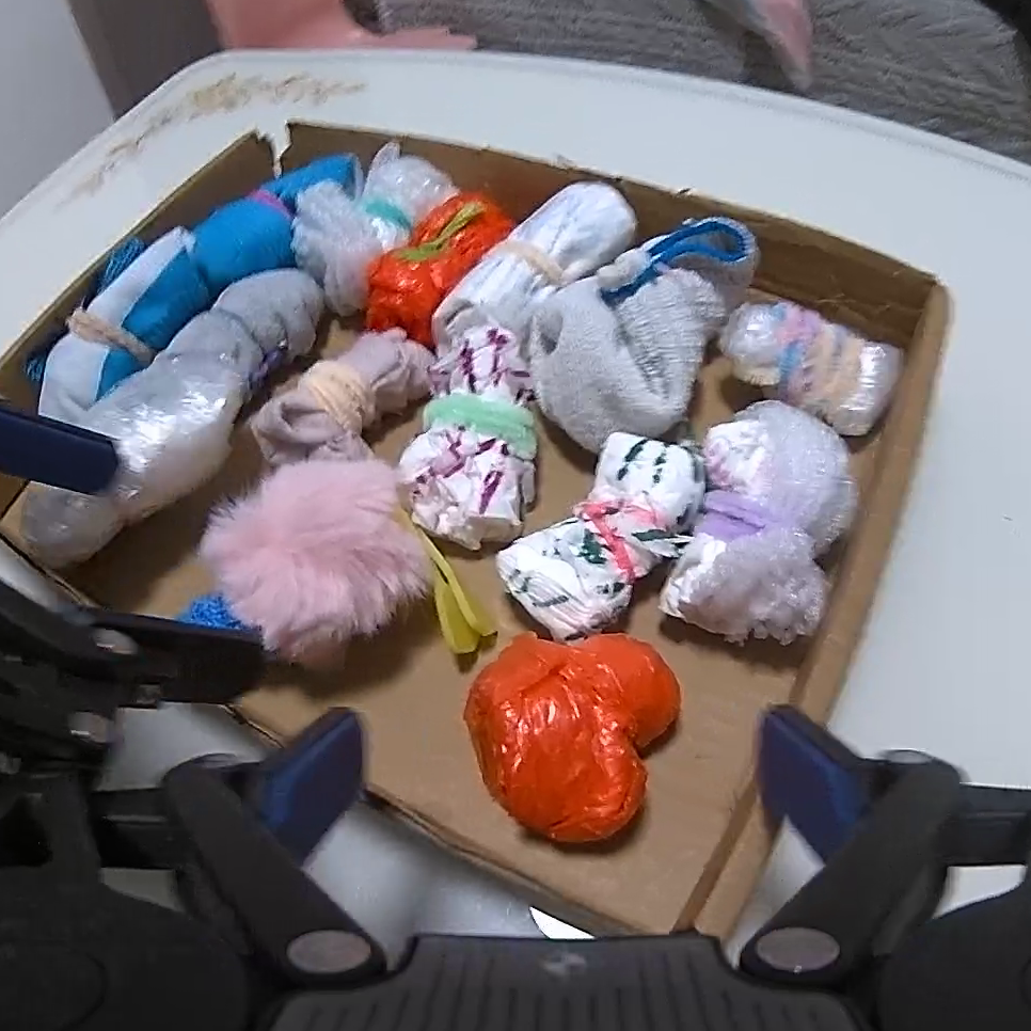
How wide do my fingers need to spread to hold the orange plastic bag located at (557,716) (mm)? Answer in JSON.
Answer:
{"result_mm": 41}
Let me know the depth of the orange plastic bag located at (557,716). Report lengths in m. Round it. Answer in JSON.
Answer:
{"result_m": 0.17}
